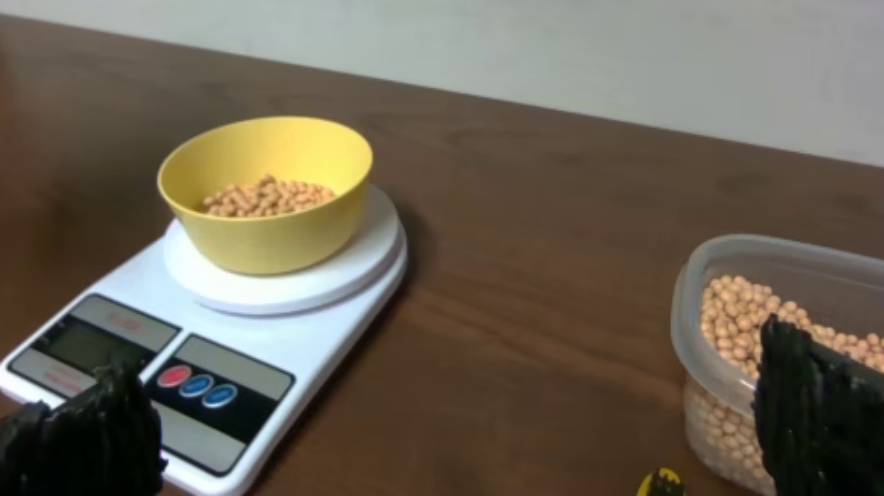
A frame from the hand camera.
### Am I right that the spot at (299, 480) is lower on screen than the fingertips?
yes

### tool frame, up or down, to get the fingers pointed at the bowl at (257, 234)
down

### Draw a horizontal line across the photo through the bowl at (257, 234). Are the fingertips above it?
no

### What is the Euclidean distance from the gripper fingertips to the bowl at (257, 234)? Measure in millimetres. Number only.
226

